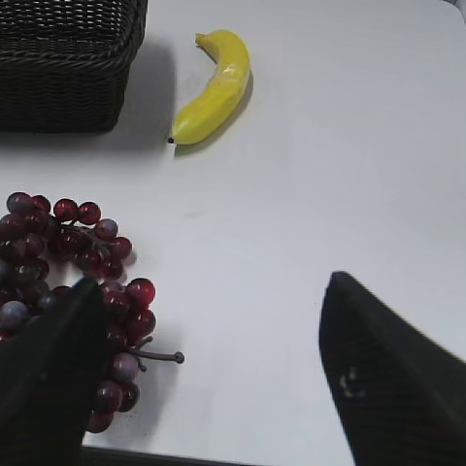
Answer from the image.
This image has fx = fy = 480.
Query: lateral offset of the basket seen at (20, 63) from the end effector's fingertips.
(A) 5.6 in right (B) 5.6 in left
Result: (B) 5.6 in left
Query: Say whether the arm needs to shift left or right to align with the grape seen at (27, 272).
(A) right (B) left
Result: (B) left
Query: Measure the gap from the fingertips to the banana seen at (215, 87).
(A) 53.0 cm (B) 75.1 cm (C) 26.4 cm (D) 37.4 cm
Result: (D) 37.4 cm
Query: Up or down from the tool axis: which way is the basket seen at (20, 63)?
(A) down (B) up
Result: (B) up
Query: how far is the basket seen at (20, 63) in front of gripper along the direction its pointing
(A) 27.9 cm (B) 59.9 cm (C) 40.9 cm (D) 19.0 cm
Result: (A) 27.9 cm
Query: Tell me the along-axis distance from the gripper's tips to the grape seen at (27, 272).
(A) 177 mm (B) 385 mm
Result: (A) 177 mm
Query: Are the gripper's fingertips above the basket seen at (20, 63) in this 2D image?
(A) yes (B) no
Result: (B) no
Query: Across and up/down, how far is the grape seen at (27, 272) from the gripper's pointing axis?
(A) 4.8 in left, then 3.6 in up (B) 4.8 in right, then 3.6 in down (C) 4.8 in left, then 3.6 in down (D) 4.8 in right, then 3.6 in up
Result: (C) 4.8 in left, then 3.6 in down
